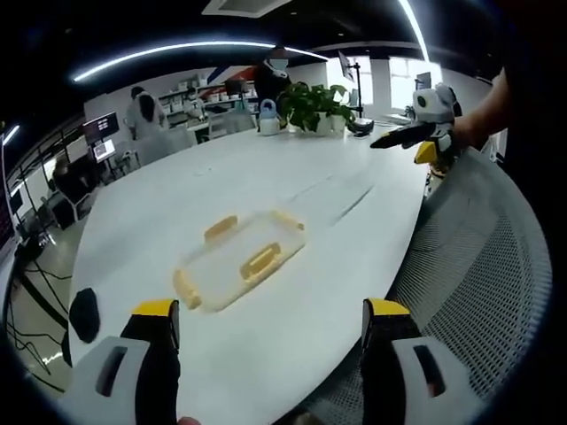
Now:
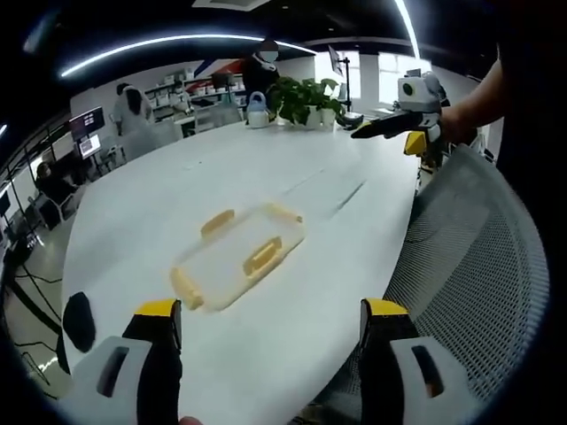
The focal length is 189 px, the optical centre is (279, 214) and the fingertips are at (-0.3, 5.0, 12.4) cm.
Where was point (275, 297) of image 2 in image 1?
[271, 301]
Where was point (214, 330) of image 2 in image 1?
[210, 330]
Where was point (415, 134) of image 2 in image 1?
[426, 144]
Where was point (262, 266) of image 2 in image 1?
[260, 271]
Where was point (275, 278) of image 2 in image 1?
[274, 283]
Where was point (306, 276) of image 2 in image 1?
[303, 282]
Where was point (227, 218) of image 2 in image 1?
[230, 223]
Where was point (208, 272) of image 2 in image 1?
[208, 274]
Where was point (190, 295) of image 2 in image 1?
[190, 295]
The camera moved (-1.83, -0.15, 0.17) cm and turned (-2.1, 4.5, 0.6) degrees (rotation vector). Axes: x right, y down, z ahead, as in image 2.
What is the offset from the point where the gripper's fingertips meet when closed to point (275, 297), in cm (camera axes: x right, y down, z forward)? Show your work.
In image 1: (271, 301)
Lens distortion: small
Without the rotation = (271, 301) rotated by (2.1, -4.5, -0.6) degrees = (257, 293)
Shift in x = 257 - 275 = -18 px
Pixels from centre = 257 - 279 = -22 px
Depth = (focal length · move right - pixels from centre · move ahead) / shift = (189 · (-1.83) - (-22) · 0.17) / (-18) = (-345.87 - (-3.74)) / (-18) = -342.13 / (-18) = 19.0 cm
Right of the camera ≈ -0.3 cm
Down from the camera ≈ 9.0 cm
From the fingertips = (right, down, depth) - fingertips = (-0.3, 9.0, 19.0) - (-0.3, 5.0, 12.4) = (0.0, 4.0, 6.6) cm
Is that point where the fingertips would close? no
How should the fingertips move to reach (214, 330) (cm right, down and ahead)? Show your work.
In image 1: (210, 330)
Lens distortion: too large to triangulate
Depth ≈ 15.9 cm
Right of the camera ≈ -6.6 cm
Down from the camera ≈ 12.0 cm
From the fingertips = (right, down, depth) - fingertips = (-6.6, 12.0, 15.9) - (-0.3, 5.0, 12.4) = (-6.3, 7.0, 3.5) cm
Is that point where the fingertips would close? no
